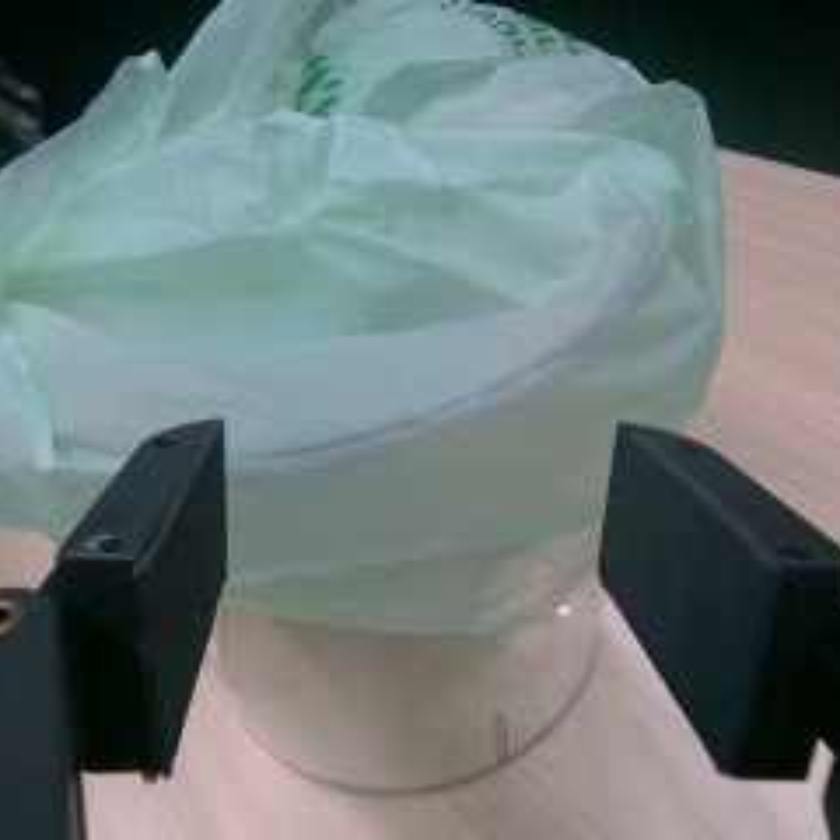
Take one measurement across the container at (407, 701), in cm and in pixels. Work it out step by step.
True size: about 11.7 cm
Opposite edges: (241, 706), (586, 673)
Size in the image = sqrt((586 - 241)^2 + (706 - 673)^2) = 347 px
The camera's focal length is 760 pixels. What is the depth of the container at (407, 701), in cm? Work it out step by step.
Distance from the camera = focal length * true size / size in the image = 760 * 11.7 / 347 = 25.6 cm
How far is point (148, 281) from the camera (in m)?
0.166
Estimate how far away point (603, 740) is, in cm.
23.1
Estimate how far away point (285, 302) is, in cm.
16.6
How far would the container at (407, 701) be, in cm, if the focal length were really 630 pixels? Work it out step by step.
Distance from the camera = focal length * true size / size in the image = 630 * 11.7 / 347 = 21.2 cm
